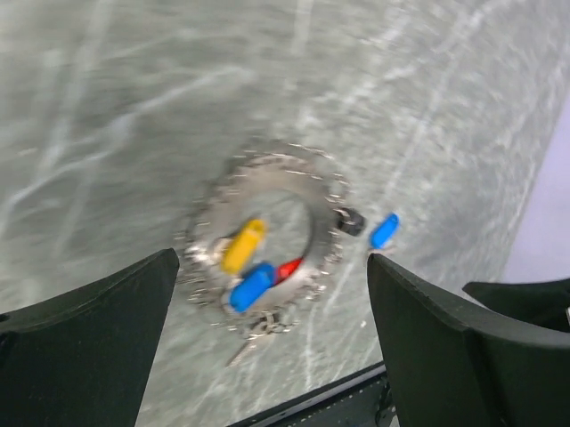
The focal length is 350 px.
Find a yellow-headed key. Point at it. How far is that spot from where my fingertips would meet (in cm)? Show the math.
Where the fingertips would meet: pixel (269, 257), depth: about 14.9 cm
Yellow-headed key: pixel (248, 239), depth: about 26.4 cm
Ahead = object depth - fingertip depth = 26.4 - 14.9 = 11.5 cm
Right of the fingertips: about -2.1 cm
Down from the fingertips: about 0.0 cm
Distance = sqrt(ahead^2 + right^2 + down^2) = sqrt(11.5^2 + (-2.1)^2 + 0.0^2) = 11.7 cm
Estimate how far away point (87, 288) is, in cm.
9.8
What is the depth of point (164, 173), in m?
0.219
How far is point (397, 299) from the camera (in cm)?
10.9
